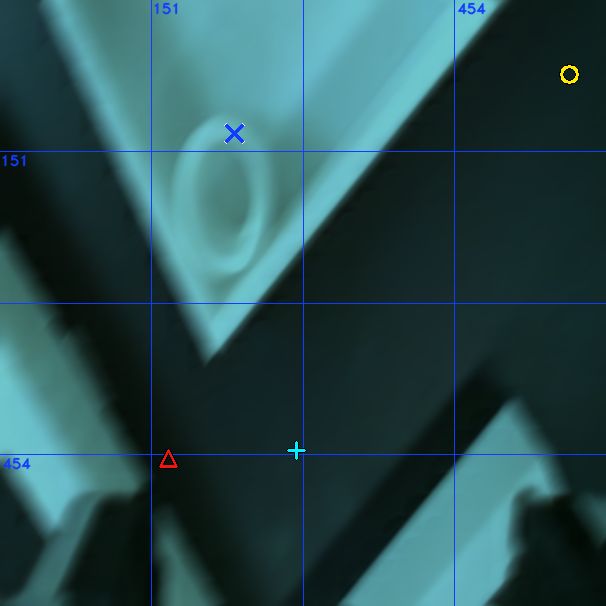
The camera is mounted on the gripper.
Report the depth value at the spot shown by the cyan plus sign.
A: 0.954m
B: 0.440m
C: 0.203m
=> C: 0.203m
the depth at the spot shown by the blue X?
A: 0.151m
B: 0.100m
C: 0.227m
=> A: 0.151m
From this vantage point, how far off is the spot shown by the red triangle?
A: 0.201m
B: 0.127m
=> A: 0.201m
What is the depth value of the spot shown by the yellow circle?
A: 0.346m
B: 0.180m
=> B: 0.180m
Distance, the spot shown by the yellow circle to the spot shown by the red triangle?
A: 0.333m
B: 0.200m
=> B: 0.200m
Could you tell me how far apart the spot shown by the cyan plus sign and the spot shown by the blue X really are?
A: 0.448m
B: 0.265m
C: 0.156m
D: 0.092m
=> D: 0.092m
